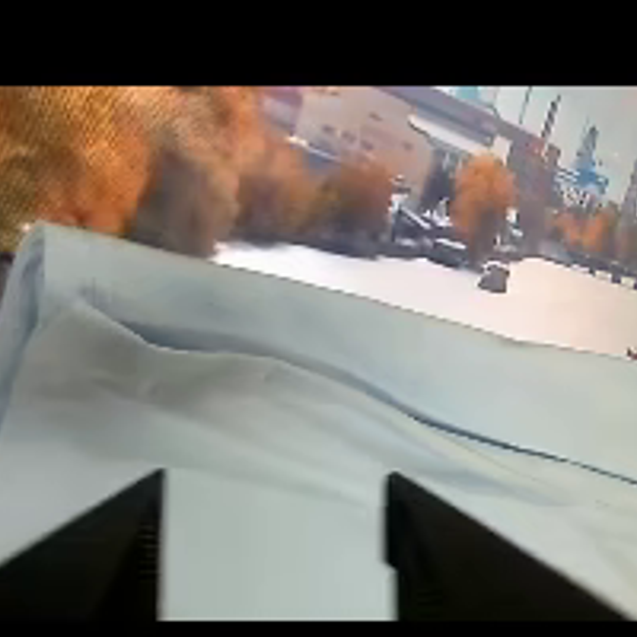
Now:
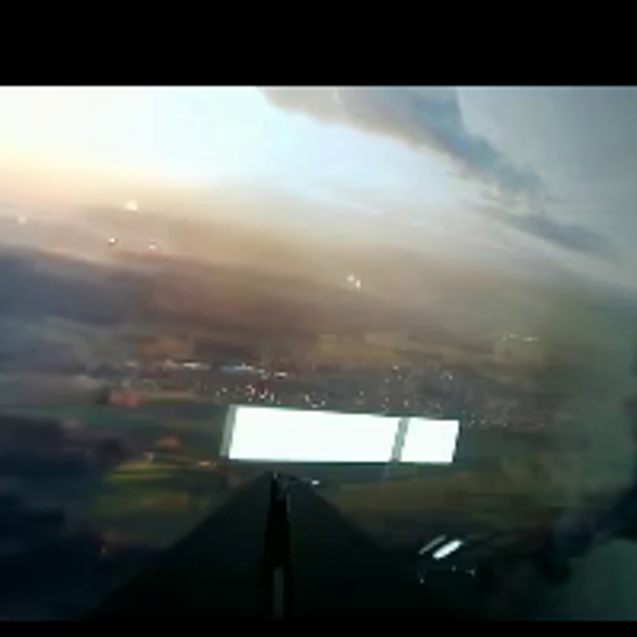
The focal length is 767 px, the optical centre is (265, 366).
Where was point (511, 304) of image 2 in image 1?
out of view
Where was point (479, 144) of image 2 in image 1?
out of view
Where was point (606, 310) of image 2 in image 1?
out of view
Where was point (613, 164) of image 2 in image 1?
out of view
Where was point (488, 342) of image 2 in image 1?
out of view
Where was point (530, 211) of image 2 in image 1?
out of view
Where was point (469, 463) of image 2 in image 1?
out of view
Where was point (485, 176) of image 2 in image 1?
out of view
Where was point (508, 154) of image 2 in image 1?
out of view
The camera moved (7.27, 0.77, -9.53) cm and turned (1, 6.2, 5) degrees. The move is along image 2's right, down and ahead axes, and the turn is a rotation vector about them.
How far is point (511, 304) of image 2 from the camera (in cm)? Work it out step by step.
Same point in image 1: out of view, so can't triangulate
Depth ≈ 64.6 cm
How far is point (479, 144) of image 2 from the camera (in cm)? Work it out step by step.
Same point in image 1: out of view, so can't triangulate
Depth ≈ 58.7 cm
